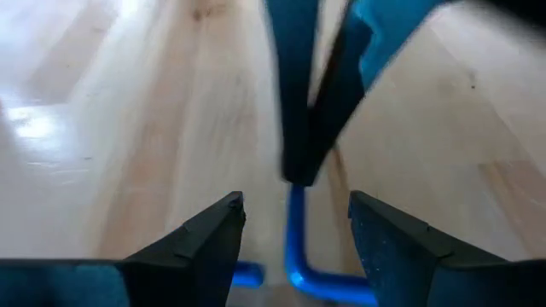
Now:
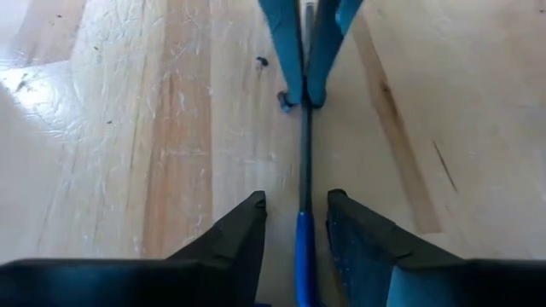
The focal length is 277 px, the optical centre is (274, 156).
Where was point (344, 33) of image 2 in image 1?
moved
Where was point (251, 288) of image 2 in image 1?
on the gripper
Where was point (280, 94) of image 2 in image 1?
moved
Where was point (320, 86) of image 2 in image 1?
moved
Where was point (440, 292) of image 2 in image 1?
on the gripper
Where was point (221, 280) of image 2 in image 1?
on the gripper
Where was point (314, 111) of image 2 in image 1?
moved
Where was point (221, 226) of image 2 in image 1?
on the gripper
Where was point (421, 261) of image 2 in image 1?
on the gripper
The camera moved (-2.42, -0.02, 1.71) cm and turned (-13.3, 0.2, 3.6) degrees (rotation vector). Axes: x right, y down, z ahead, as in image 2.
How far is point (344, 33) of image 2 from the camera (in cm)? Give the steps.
Match in image 1: it moved, so can't triangulate
Estimated depth ≈ 10.3 cm
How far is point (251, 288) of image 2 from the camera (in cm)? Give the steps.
Match in image 1: it moves with the camera, so can't triangulate
Estimated depth ≈ 7.3 cm
